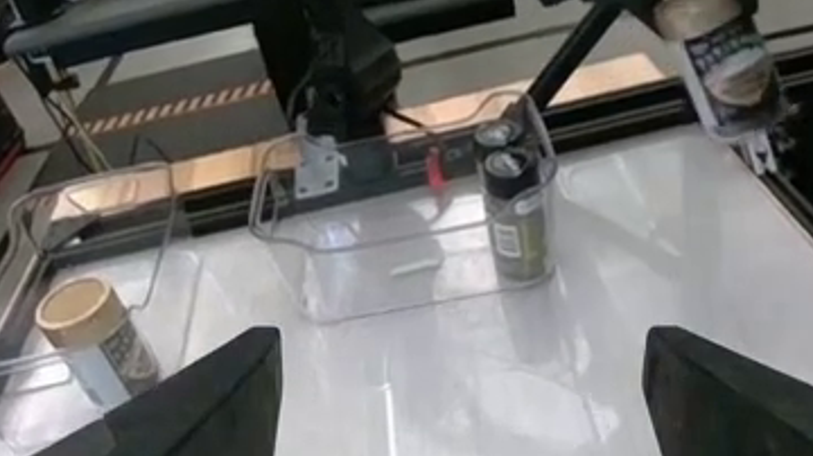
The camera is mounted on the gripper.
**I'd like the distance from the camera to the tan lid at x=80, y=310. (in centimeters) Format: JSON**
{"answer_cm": 54.6}

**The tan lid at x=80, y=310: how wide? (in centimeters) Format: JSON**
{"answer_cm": 5.5}

